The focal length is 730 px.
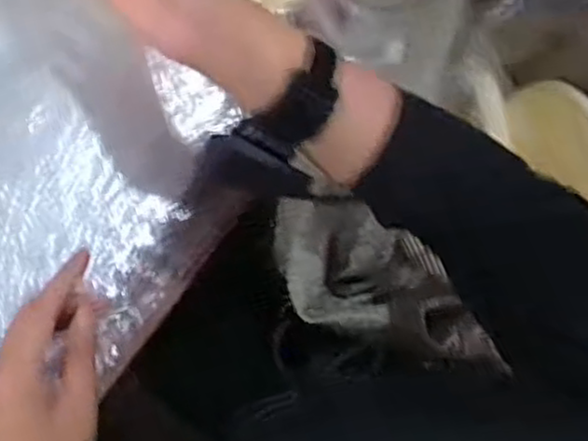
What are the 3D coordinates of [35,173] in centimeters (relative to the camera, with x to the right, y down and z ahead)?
(-20.6, -3.6, 55.0)

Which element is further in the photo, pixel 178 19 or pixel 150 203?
pixel 150 203

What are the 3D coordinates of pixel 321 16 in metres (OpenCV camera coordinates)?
(0.018, -0.157, 0.559)

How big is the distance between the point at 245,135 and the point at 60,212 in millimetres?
193

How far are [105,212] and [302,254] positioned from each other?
0.501 ft

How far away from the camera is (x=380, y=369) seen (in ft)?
1.729

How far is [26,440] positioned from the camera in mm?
372

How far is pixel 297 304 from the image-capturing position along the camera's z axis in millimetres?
546

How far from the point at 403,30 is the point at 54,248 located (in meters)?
0.314

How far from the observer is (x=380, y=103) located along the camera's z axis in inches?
17.24

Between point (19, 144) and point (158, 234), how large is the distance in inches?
5.33

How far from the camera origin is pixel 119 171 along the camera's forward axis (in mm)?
556

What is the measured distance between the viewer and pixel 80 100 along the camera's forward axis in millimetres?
558

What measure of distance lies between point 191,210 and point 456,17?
0.249m

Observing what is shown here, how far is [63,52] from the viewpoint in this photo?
0.557 metres

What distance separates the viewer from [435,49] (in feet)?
1.876

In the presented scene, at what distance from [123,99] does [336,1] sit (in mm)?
182

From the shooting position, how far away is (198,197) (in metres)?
0.558

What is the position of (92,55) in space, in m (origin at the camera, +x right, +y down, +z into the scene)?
(-0.163, -0.133, 0.557)
